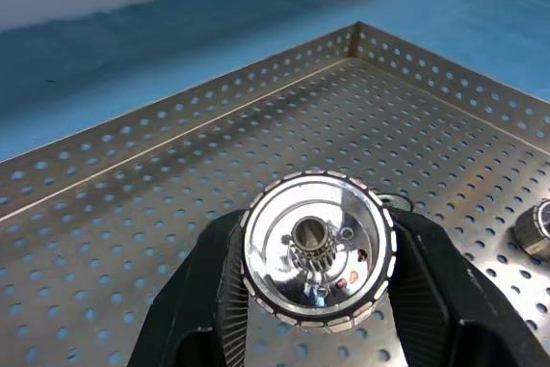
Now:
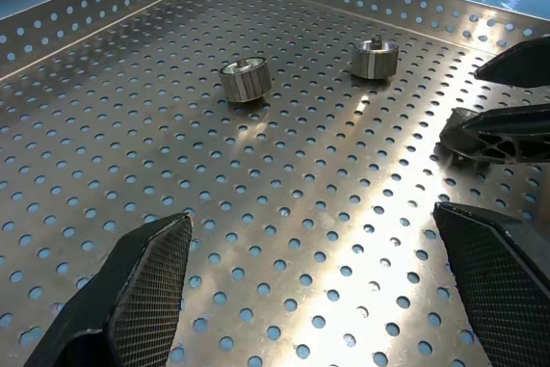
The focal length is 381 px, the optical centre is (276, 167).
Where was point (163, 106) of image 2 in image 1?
hidden
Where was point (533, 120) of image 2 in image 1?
out of view
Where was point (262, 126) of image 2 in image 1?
hidden
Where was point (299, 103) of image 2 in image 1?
hidden
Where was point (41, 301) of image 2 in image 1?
out of view
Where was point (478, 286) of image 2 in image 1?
on the gripper
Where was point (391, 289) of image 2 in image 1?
out of view
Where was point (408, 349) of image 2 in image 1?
out of view
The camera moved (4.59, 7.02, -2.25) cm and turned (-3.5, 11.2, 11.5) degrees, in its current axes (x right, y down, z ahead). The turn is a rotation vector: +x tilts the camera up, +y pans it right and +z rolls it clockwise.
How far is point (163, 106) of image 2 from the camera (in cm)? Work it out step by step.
Same point in image 1: hidden, so can't triangulate
Estimated depth ≈ 27.1 cm
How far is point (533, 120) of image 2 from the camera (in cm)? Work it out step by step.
Same point in image 1: out of view, so can't triangulate
Estimated depth ≈ 16.6 cm
